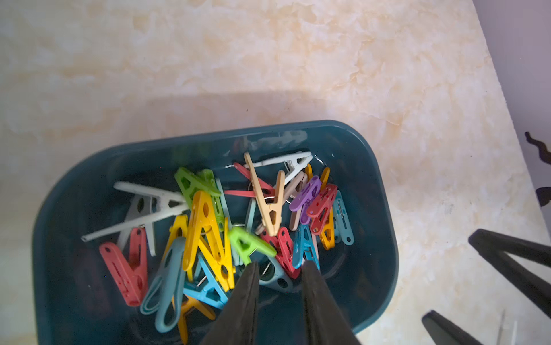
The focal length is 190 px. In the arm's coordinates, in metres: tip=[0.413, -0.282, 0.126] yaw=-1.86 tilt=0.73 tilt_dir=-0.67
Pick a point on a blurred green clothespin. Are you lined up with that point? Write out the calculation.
Blurred green clothespin: at (249, 244)
Where the gripper would land, going straight down: (247, 244)
Error right in the image ≈ 0.002 m
Error up in the image ≈ 0.000 m
Image right, in the arm's axes = (cos(yaw), sin(yaw)) = (cos(-1.86), sin(-1.86)) = (-0.285, -0.958)
Image up, in the arm's axes = (-sin(yaw), cos(yaw)) = (0.958, -0.285)
Move = error right × image right + error up × image up = 0.002 × (-0.285, -0.958) + 0.000 × (0.958, -0.285) = (-0.001, -0.002) m
Goal = tip + move = (0.413, -0.282) + (-0.001, -0.002) = (0.412, -0.284) m
Length of the move = √((-0.001)² + (-0.002)²) = 0.002 m
Lined up (within 0.02 m)? 0.002 < 0.02, so yes
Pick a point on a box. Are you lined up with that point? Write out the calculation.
Box: at (366, 208)
Where the gripper would land, going straight down: (247, 244)
Error right in the image ≈ 0.126 m
Error up in the image ≈ 0.029 m
Image right, in the arm's axes = (cos(yaw), sin(yaw)) = (cos(-1.86), sin(-1.86)) = (-0.285, -0.958)
Image up, in the arm's axes = (-sin(yaw), cos(yaw)) = (0.958, -0.285)
Move = error right × image right + error up × image up = 0.126 × (-0.285, -0.958) + 0.029 × (0.958, -0.285) = (-0.008, -0.129) m
Goal = tip + move = (0.413, -0.282) + (-0.008, -0.129) = (0.405, -0.411) m
Length of the move = √((-0.008)² + (-0.129)²) = 0.129 m
Lined up (within 0.02 m)? 0.129 ≥ 0.02, so no
